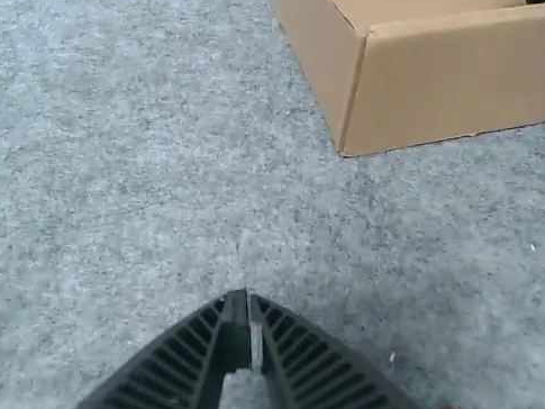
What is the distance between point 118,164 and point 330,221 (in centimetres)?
9.7

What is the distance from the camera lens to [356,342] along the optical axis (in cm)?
18.5

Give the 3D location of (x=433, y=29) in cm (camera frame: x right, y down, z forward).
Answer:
(5.8, -6.2, 18.3)

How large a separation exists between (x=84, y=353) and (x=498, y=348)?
0.493ft

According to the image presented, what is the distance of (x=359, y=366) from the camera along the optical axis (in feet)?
0.309

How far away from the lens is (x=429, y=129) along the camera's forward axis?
231 millimetres

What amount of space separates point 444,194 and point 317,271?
70mm

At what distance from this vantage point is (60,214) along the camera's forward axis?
0.691 feet

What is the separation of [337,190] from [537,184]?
0.092 meters

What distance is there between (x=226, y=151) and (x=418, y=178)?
8.8cm

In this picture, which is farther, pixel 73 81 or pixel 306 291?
pixel 73 81

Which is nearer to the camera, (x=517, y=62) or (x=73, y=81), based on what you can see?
(x=517, y=62)

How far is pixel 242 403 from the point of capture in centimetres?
17.2

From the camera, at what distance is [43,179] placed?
22.0cm

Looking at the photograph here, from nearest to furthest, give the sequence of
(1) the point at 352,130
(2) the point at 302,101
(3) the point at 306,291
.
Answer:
1. (3) the point at 306,291
2. (1) the point at 352,130
3. (2) the point at 302,101

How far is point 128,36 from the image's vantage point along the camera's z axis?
275 mm

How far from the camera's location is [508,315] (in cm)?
19.4

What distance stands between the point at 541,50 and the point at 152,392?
0.198 metres

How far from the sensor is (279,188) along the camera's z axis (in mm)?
223

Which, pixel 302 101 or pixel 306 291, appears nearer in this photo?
pixel 306 291

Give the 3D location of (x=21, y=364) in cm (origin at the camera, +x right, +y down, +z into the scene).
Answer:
(-8.7, 5.6, 17.6)

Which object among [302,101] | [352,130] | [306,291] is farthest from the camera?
[302,101]

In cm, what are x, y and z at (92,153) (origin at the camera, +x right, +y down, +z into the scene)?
(-8.0, -2.3, 23.0)
